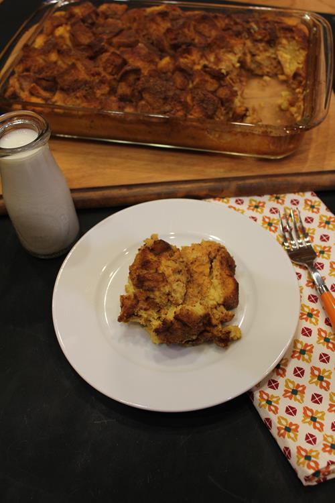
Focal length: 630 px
<question>Depth of the custard-soaked bread at column 161, row 61 from the viewer?
[A] 0.64 metres [B] 2.09 metres [C] 0.36 metres [D] 1.16 metres</question>
<answer>[A] 0.64 metres</answer>
<question>At what distance from the camera does the plate rim appear?
[A] 0.54 metres [B] 0.36 metres</question>
<answer>[A] 0.54 metres</answer>
<question>I want to know how far the fork tine at column 283, row 233 is from the white ceramic plate at column 135, row 348.
[A] 0.47 metres [B] 0.17 metres [C] 0.28 metres</question>
<answer>[B] 0.17 metres</answer>
<question>Is the separation between the white ceramic plate and the camera under 1.1 metres?
[A] Yes [B] No</question>
<answer>[A] Yes</answer>
<question>Find the depth of point column 17, row 183.
[A] 0.22 metres [B] 1.07 metres [C] 0.48 metres</question>
<answer>[C] 0.48 metres</answer>
<question>From this vantage point, how far off is the fork tine at column 283, row 233?
[A] 1.16 metres [B] 0.54 metres</question>
<answer>[B] 0.54 metres</answer>
<question>distance from camera to point column 147, row 63?
[A] 0.64 metres [B] 0.30 metres</question>
<answer>[A] 0.64 metres</answer>
<question>What depth would a depth sensor at the camera report for point column 282, row 324?
[A] 0.92 metres [B] 0.46 metres</question>
<answer>[B] 0.46 metres</answer>
